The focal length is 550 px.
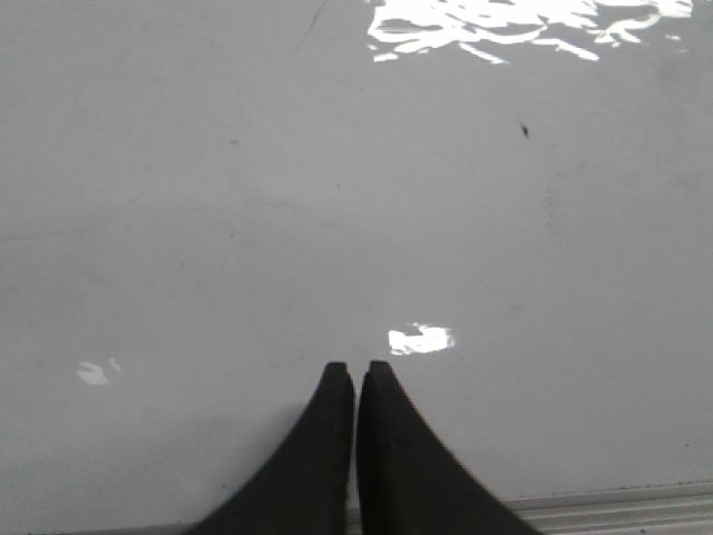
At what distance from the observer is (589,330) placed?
0.147m

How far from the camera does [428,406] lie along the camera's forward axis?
0.146 meters

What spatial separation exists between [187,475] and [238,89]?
4.11 inches

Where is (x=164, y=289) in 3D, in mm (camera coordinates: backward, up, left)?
(-149, -12, 52)

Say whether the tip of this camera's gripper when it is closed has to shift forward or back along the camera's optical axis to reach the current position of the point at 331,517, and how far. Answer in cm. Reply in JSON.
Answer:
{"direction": "back", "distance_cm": 5.3}

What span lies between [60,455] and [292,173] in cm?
9.6

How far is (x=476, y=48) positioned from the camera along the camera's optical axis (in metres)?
0.154

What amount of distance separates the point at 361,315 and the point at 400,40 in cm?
7.7

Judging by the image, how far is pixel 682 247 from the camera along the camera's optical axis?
14.8 cm

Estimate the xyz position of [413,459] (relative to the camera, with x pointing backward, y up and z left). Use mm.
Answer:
(-78, -30, -8)

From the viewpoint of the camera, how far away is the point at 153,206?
0.150m

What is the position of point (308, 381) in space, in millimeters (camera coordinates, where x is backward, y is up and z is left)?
(-147, -37, 13)

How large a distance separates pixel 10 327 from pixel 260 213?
7.2 centimetres

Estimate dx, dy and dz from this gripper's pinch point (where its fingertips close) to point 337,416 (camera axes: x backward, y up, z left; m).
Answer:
(0.028, 0.006, 0.003)

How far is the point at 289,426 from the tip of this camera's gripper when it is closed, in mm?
39

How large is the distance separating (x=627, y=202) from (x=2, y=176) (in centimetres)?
17.0

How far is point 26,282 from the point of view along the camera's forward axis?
14.8 centimetres

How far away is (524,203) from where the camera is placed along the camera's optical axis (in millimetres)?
150

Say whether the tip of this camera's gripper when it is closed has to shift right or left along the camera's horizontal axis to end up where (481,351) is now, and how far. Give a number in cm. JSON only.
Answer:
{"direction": "right", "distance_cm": 3.4}

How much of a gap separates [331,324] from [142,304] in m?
0.051

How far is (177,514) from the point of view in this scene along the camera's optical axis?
0.144m

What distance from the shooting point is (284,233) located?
15.0 centimetres
